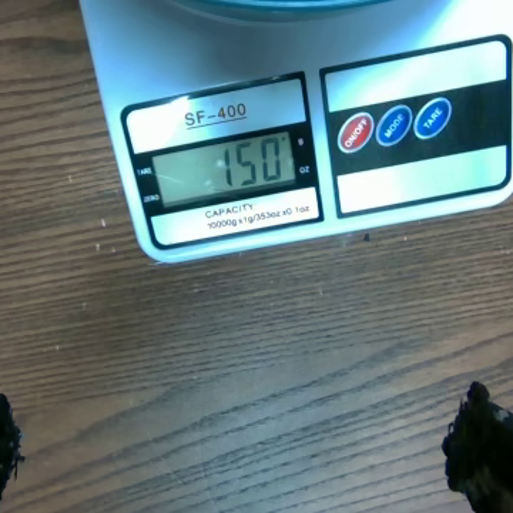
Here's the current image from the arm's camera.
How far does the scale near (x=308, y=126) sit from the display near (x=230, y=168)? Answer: 3.3 centimetres.
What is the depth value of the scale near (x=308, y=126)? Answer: 17.1 centimetres.
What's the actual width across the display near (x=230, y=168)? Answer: 1.9 centimetres.
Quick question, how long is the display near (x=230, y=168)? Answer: 5.2 centimetres.
